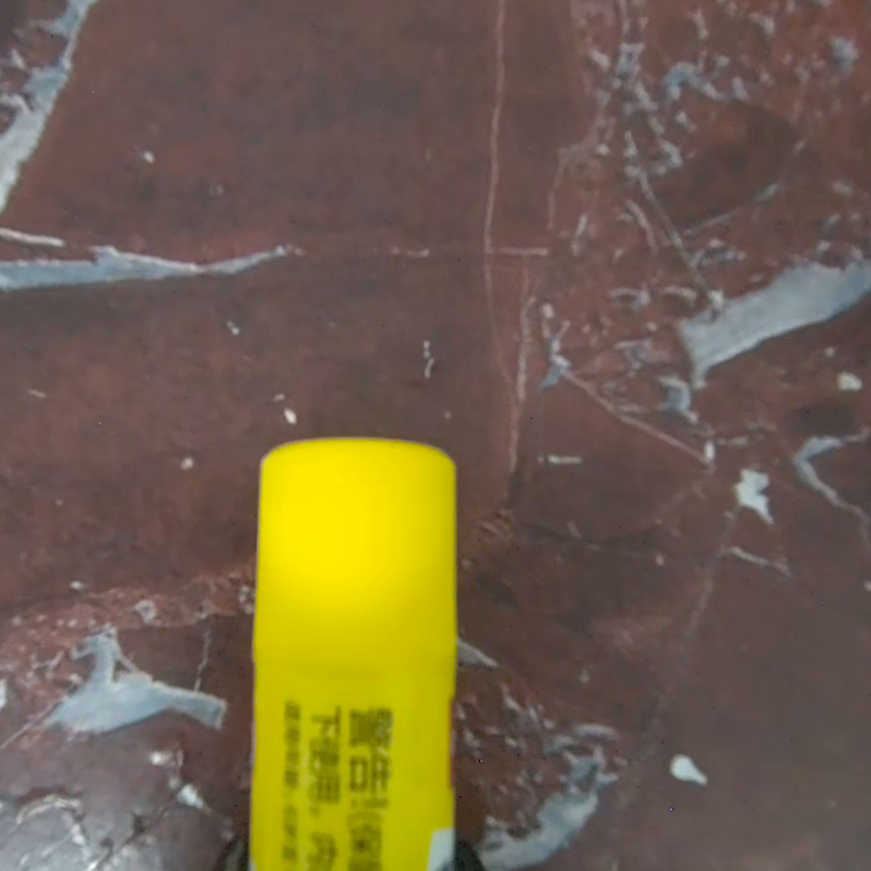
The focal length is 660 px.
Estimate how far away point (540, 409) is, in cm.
10.0
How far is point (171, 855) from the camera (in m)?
0.098
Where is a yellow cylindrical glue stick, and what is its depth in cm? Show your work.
Location: (354, 570)
Edges: (254, 764), (449, 766)
Size in the image = sqrt((449 - 254)^2 + (766 - 764)^2) = 195 px
Physical size: about 2.3 cm
Depth = focal length * physical size / size in the image = 660 * 2.3 / 195 = 7.8 cm
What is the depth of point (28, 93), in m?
0.100
